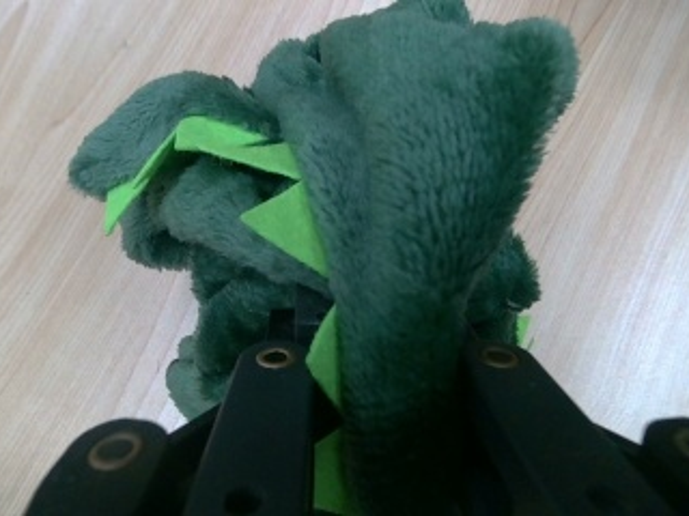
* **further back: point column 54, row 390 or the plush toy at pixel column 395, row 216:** point column 54, row 390
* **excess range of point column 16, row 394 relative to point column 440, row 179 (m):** 0.15
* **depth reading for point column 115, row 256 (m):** 0.23
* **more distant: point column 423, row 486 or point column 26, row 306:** point column 26, row 306
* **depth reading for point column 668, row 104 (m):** 0.24
